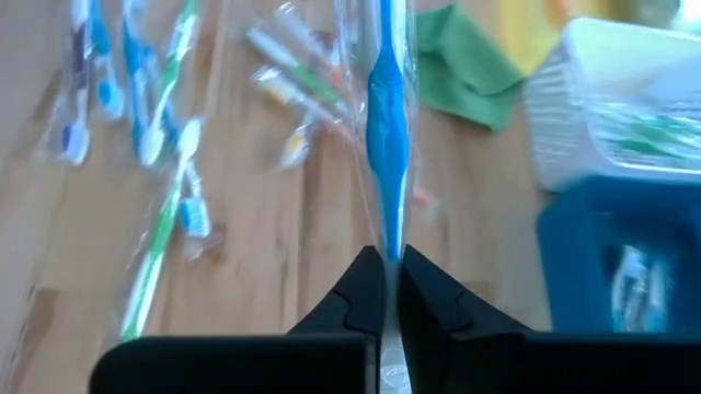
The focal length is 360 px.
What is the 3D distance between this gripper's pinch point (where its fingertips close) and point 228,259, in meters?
0.20

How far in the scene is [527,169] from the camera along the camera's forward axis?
1.169ft

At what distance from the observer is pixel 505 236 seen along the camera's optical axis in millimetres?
327

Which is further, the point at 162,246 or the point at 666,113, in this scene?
the point at 666,113

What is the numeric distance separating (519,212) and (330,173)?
0.605 feet

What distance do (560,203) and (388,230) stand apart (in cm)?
26.7

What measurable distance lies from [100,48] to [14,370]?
0.25 metres

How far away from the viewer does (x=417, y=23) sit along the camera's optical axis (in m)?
0.38

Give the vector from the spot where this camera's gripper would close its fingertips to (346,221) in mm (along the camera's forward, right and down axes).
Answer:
(191, -20, 3)

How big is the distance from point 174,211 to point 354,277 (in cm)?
22.9

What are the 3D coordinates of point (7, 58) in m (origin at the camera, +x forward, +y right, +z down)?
(0.286, -0.285, -0.112)

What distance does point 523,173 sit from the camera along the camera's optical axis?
354 millimetres

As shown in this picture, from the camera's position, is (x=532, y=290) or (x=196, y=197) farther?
(x=532, y=290)

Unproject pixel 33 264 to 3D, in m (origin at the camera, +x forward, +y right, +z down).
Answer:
(0.243, -0.225, 0.047)

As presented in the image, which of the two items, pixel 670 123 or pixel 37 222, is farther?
pixel 670 123

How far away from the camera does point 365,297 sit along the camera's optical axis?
7.1 centimetres

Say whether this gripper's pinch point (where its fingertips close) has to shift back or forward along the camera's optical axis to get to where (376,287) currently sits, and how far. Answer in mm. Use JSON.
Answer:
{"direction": "back", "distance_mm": 33}

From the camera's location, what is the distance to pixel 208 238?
26.9 centimetres

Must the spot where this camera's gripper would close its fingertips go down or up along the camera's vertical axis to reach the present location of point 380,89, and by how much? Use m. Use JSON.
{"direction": "up", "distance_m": 0.049}

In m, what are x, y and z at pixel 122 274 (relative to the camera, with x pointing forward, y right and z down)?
(0.252, -0.169, 0.056)

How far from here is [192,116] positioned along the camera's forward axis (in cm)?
30.2

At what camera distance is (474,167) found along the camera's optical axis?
13.56 inches

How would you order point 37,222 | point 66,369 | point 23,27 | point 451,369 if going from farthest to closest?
1. point 23,27
2. point 37,222
3. point 66,369
4. point 451,369

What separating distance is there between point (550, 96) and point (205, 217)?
1.059ft

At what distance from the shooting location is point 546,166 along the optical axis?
1.105ft

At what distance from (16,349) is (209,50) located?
267mm

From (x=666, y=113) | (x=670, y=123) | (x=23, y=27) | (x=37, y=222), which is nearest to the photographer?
(x=37, y=222)
